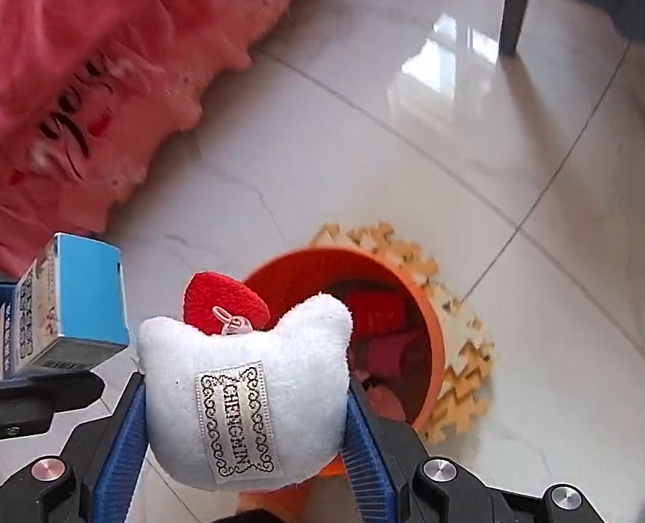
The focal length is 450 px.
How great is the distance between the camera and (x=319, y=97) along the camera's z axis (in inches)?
32.02

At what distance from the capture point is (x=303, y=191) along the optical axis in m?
0.786

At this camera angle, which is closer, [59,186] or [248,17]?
[59,186]

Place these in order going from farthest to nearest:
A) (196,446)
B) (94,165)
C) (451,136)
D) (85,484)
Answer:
(451,136) → (94,165) → (196,446) → (85,484)

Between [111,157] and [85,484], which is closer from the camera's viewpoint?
[85,484]

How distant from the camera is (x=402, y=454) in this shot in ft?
0.272

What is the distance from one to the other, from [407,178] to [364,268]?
1.015 feet

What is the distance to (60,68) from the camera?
0.477 meters

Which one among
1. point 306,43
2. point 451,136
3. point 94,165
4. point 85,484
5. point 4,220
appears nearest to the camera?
point 85,484

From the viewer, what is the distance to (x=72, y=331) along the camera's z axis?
104 mm

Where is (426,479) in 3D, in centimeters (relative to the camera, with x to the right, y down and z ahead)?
(2.0, 3.9, 7.3)

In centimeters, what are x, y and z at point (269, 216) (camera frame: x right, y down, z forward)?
(-9.4, -8.0, 79.0)

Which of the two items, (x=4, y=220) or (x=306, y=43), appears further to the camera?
(x=306, y=43)

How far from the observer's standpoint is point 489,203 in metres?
0.716

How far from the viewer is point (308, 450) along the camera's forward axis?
9.3 centimetres

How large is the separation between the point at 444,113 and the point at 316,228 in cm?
31.5

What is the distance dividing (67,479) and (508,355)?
2.306 feet

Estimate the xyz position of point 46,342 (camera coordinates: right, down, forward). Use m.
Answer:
(-0.075, 0.023, 0.105)

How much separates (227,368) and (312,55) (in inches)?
33.74

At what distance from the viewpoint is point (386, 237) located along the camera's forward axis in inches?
27.11

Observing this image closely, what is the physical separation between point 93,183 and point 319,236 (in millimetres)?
399

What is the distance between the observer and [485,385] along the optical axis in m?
0.662

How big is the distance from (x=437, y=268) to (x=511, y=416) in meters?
0.268
